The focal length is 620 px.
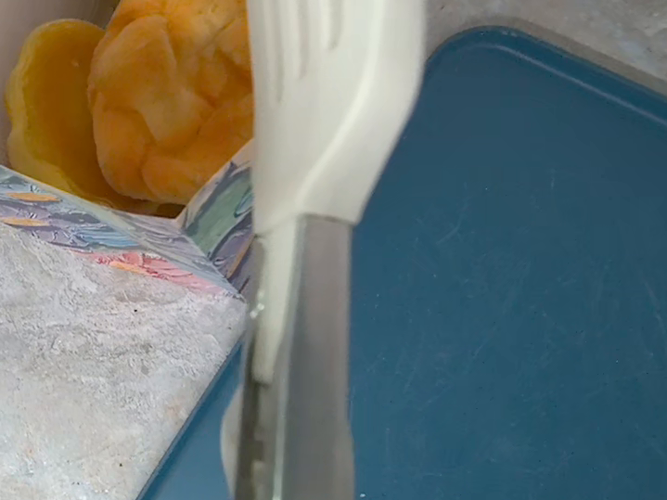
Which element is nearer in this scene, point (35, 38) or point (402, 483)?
point (35, 38)

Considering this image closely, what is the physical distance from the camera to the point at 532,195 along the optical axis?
41.4 cm

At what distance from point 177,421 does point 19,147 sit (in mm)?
218

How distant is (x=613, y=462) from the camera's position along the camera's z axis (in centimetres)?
40.0

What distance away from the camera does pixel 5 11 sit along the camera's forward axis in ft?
0.802

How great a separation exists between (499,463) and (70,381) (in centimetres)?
24.4

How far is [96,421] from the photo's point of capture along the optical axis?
1.289 ft

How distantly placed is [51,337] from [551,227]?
0.988ft

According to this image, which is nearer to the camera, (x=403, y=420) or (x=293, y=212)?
(x=293, y=212)

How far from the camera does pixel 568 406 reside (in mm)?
402

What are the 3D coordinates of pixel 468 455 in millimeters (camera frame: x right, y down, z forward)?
(61, 99, 396)

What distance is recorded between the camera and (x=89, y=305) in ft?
1.315

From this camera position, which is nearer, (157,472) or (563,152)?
(157,472)

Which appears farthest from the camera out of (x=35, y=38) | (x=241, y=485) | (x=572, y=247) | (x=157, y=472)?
(x=572, y=247)

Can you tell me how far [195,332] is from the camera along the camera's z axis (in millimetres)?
402

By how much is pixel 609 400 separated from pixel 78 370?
0.949 ft

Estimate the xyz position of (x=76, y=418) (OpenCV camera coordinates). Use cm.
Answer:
(-16.3, 10.6, 39.3)

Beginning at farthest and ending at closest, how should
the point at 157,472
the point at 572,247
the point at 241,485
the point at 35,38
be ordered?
the point at 572,247 > the point at 157,472 > the point at 35,38 > the point at 241,485

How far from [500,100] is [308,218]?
0.367 meters

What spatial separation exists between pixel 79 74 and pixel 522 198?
0.863 feet

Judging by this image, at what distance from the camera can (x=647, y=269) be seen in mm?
412

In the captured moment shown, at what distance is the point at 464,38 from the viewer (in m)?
0.424

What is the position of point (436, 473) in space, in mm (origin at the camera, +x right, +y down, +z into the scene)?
(46, 110, 395)
